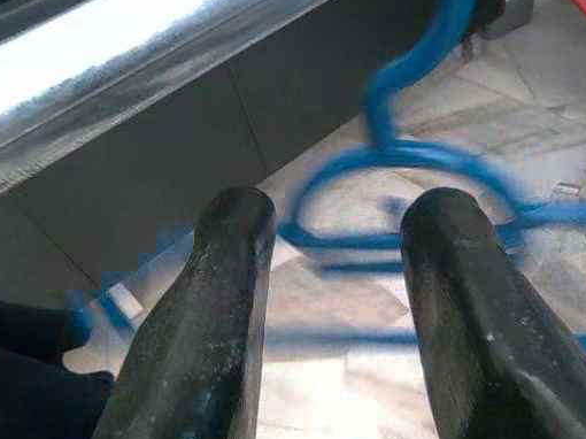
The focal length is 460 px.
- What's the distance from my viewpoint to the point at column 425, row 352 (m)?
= 0.083
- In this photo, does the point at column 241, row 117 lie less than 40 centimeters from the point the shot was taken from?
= no
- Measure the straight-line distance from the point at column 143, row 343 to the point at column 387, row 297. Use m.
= 0.844
